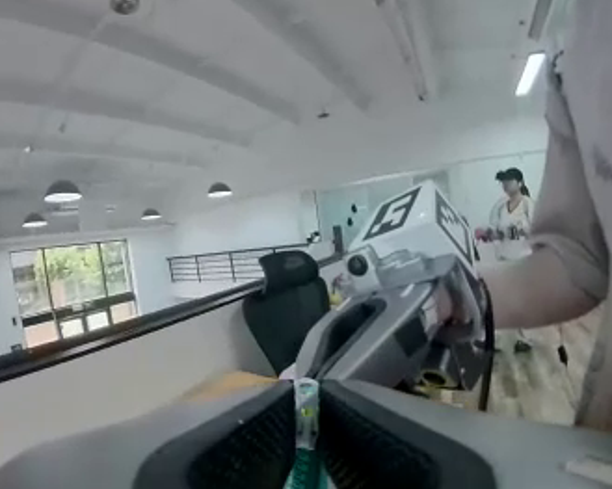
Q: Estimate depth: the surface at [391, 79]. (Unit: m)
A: 4.08 m.
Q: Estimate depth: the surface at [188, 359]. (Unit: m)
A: 0.88 m.
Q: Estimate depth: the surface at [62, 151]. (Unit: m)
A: 3.84 m.
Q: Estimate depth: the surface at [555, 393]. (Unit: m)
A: 1.59 m.
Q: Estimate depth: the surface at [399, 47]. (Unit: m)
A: 2.90 m.
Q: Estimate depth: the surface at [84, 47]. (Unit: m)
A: 2.29 m.
